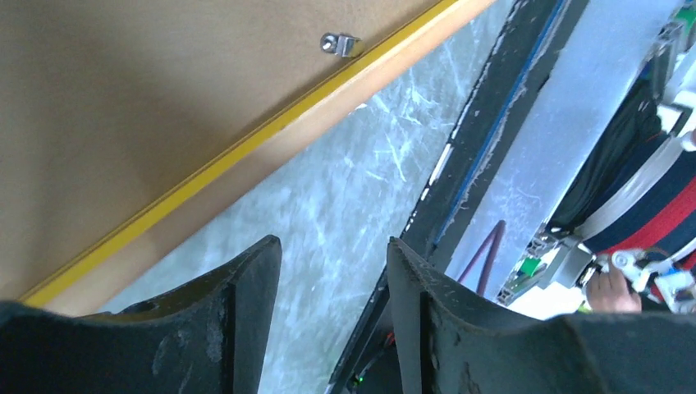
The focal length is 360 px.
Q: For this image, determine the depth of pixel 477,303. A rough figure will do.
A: 0.08 m
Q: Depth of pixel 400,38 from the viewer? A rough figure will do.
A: 0.16 m
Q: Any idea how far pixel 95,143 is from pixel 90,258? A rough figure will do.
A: 0.04 m
